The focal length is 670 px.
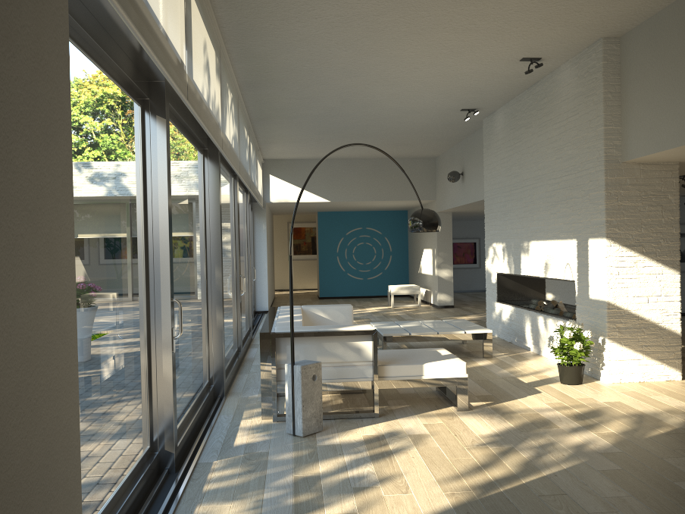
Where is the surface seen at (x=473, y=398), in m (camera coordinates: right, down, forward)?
(1.07, 1.15, 5.46)

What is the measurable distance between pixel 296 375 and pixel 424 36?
3.16 meters

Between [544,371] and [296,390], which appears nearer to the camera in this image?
[296,390]

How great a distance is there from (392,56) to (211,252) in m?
2.53

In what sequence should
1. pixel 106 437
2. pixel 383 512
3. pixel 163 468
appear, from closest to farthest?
pixel 106 437, pixel 383 512, pixel 163 468

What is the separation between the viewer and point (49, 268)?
1.69 meters

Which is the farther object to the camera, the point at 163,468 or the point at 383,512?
the point at 163,468

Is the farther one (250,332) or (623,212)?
(250,332)

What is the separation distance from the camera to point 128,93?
136 inches

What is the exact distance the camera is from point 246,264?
9.32 metres

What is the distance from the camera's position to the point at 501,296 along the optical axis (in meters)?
9.12

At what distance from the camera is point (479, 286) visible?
18.3 meters

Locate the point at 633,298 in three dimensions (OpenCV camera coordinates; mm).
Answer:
(2577, 366, 5918)

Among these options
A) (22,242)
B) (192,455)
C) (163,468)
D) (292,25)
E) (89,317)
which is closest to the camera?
(22,242)

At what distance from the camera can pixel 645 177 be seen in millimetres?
5918

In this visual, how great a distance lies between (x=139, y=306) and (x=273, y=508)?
1.28 meters

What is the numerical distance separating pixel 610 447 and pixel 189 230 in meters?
3.15

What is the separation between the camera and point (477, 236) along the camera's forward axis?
18264 millimetres

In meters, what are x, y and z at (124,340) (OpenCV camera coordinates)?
(-1.06, 0.41, 3.30)

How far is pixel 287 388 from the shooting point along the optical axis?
4505mm

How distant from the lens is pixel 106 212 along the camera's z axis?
3.03m

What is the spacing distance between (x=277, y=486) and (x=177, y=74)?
7.28ft

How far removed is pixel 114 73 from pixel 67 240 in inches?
63.8
